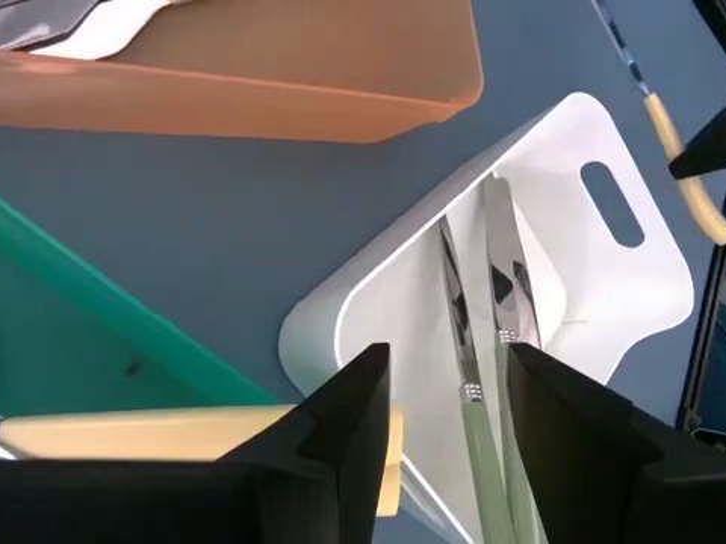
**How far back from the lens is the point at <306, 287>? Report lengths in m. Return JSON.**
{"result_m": 0.239}

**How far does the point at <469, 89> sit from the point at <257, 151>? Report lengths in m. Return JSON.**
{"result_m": 0.103}

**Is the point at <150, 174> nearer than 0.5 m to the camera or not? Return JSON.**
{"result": true}

